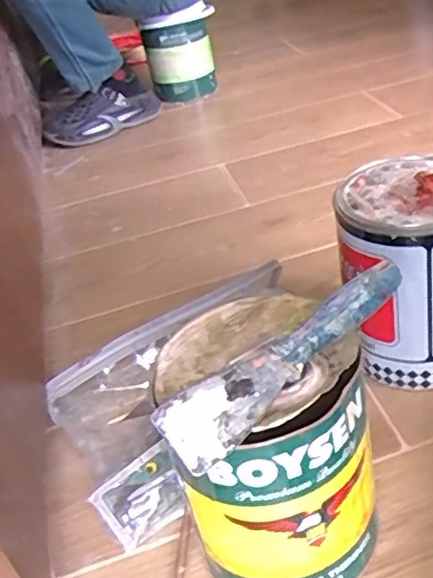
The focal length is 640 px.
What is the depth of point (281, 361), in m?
0.44
